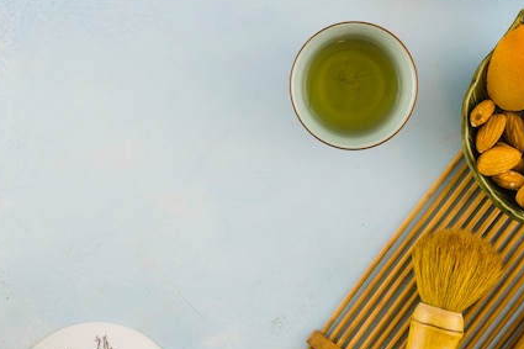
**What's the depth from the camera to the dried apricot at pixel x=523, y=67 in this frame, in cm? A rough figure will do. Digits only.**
56

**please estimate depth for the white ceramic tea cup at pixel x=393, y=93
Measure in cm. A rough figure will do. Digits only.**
60

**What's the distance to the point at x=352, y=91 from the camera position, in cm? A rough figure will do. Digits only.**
60

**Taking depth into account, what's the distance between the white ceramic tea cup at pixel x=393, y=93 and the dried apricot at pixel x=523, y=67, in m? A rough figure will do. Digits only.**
0.07

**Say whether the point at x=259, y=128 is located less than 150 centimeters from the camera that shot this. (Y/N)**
Y

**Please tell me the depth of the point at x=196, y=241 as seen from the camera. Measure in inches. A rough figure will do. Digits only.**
24

